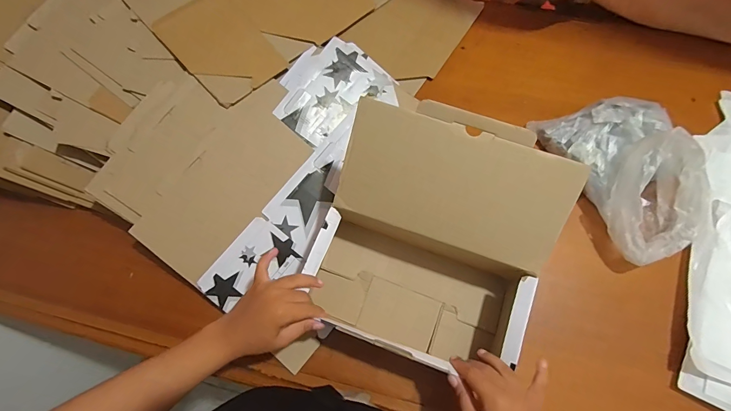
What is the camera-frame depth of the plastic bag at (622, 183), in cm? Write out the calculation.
Opposite edges: (587, 106), (690, 244)
Real size across the view ≈ 26.0 cm
Size in the image = sqrt((690 - 587)^2 + (244 - 106)^2) = 172 px
Focal length ≈ 350 px
Distance = focal length * real size / size in the image = 350 * 26.0 / 172 = 52.9 cm
